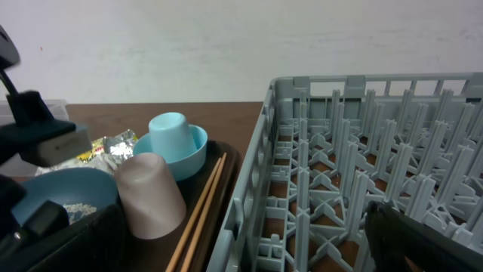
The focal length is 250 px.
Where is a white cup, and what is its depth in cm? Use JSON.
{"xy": [152, 197], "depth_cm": 26.6}
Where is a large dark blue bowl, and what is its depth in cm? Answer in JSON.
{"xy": [76, 185], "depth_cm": 34.1}
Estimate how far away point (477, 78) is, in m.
0.389
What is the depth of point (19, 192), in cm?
16.2
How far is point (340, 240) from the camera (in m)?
0.254
